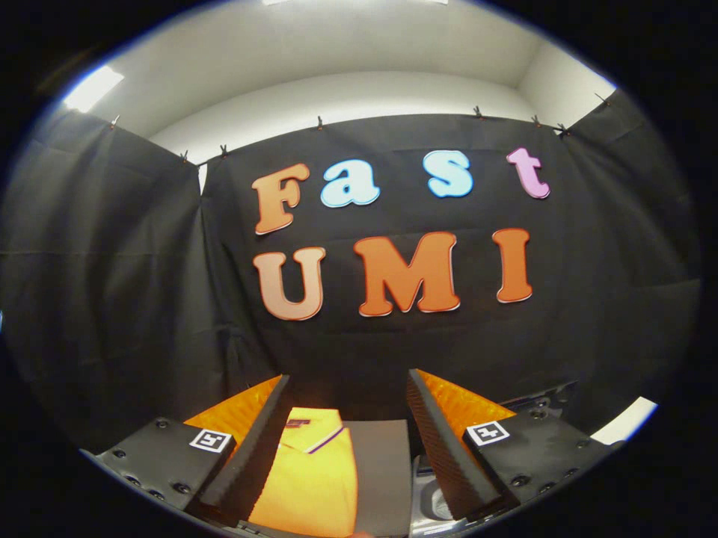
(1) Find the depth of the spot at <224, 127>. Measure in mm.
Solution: Around 1238 mm.
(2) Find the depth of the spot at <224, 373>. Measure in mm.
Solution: Around 931 mm.
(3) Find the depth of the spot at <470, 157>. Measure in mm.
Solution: Around 886 mm.
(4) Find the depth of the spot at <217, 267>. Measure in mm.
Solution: Around 1070 mm.
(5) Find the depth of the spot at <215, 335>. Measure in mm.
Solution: Around 963 mm.
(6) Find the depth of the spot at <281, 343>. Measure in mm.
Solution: Around 1011 mm.
